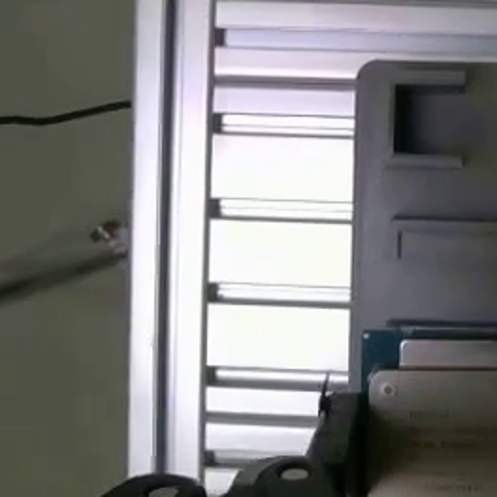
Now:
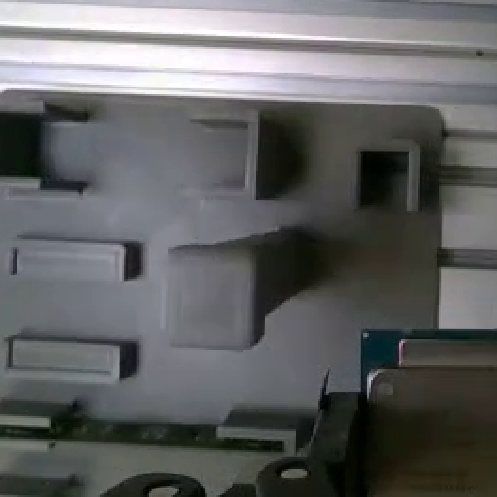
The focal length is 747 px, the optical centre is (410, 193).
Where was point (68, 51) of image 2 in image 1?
[435, 18]
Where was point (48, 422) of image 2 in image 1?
hidden
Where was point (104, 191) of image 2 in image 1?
[485, 167]
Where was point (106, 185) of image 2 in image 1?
[487, 161]
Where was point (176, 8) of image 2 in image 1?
out of view
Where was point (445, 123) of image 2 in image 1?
out of view
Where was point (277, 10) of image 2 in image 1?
out of view
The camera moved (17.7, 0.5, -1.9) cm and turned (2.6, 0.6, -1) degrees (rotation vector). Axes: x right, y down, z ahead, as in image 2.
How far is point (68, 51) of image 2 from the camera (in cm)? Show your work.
Same point in image 1: (435, 18)
Lens distortion: small
Corrected for the turn = (435, 18) rotated by (-2.6, -0.6, 1) degrees = (430, 54)
Parallax in x = 430 − 68 = 362 px
Pixels from centre = 430 − 410 = 20 px
Depth = (focal length × move right − pixels from centre × move ahead) / parallax = (747 × 17.7 − 20 × (-1.9)) / 362 = (13221.9 − (-38)) / 362 = 13259.9 / 362 = 36.6 cm
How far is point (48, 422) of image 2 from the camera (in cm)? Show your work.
Same point in image 1: hidden, so can't triangulate
Depth ≈ 33.2 cm
